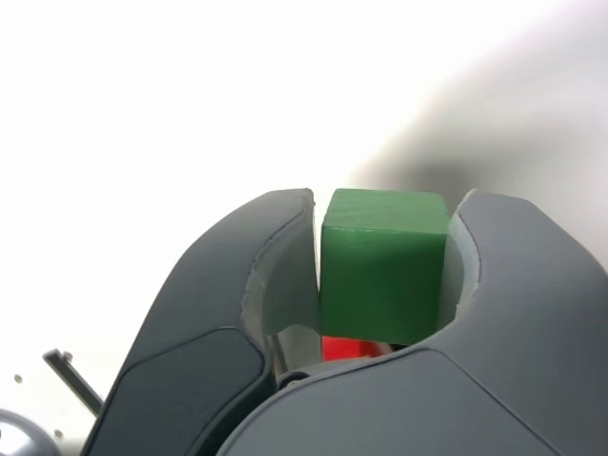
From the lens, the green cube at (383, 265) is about 0.116m away.
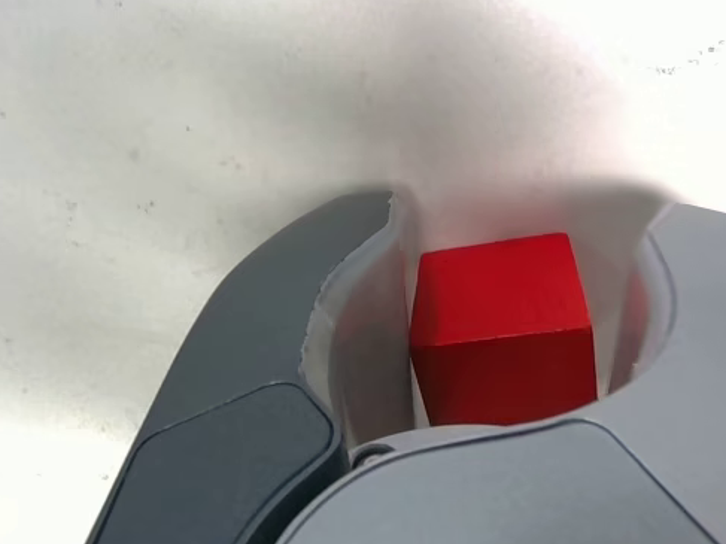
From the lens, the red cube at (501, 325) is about 0.126m away.
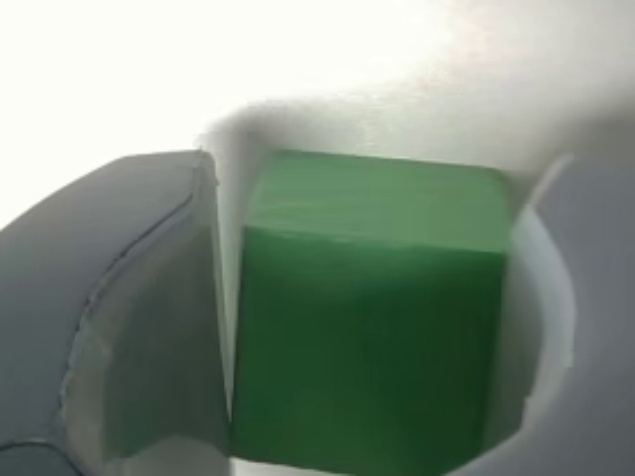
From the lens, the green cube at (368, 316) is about 0.121m away.
